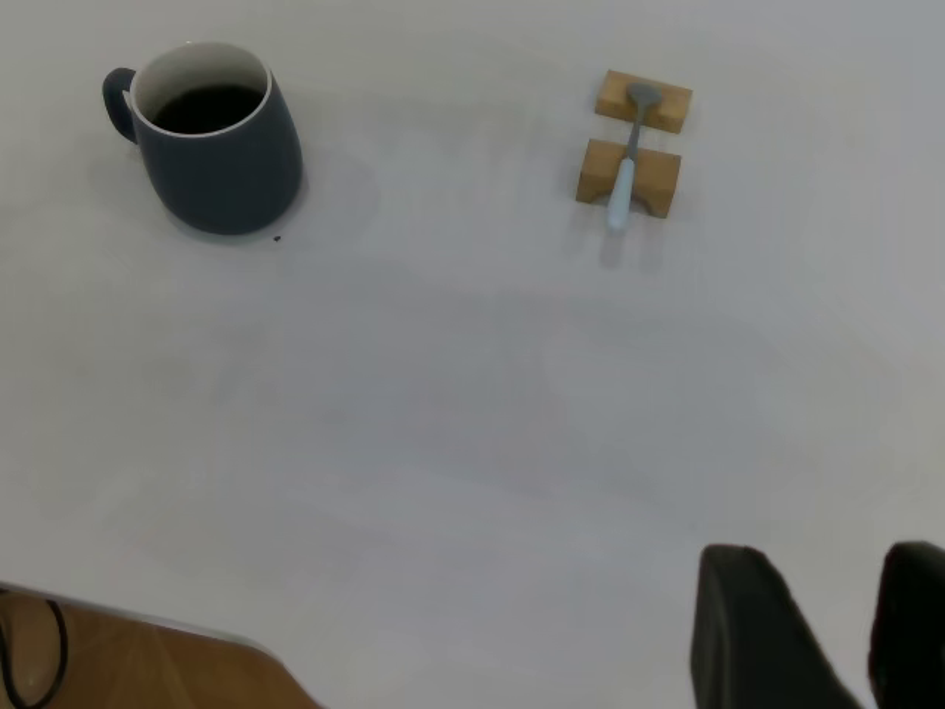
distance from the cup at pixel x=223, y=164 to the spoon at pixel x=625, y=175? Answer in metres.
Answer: 0.237 metres
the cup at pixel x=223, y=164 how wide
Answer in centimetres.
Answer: 8.7 centimetres
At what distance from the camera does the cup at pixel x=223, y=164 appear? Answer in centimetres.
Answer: 51.0 centimetres
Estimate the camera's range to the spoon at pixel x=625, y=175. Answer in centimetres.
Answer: 54.9 centimetres
